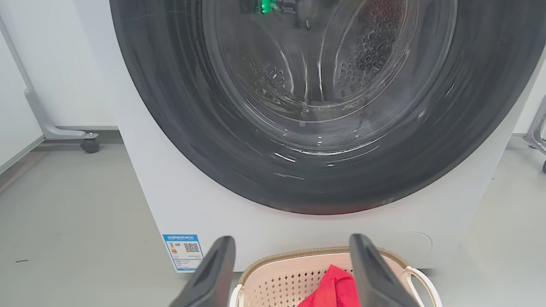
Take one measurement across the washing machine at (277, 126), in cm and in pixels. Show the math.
True size ≈ 55.6 cm
Edge pixels: (118, 126), (513, 126)
Size in the image = 513 - 118 = 395 px
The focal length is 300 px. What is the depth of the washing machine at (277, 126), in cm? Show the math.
Distance from the camera = focal length × true size / size in the image = 300 × 55.6 / 395 = 42.2 cm
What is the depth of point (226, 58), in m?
0.385
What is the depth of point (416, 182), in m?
0.413
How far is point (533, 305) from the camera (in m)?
0.561
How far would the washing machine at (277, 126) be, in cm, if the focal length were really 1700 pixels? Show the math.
Distance from the camera = focal length × true size / size in the image = 1700 × 55.6 / 395 = 239.3 cm
